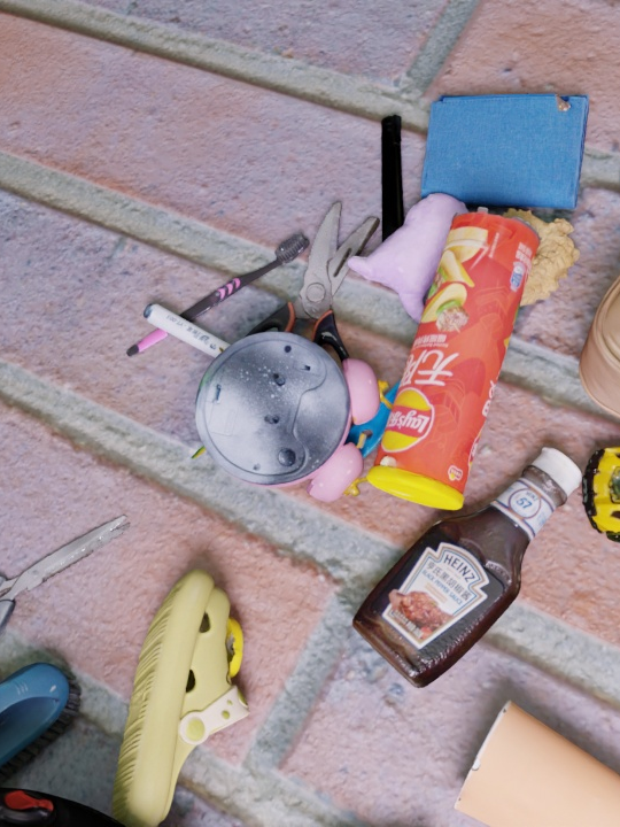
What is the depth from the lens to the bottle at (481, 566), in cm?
76.0
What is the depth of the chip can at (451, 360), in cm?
77.5
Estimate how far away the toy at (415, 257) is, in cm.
87.3
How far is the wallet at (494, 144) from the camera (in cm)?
89.6
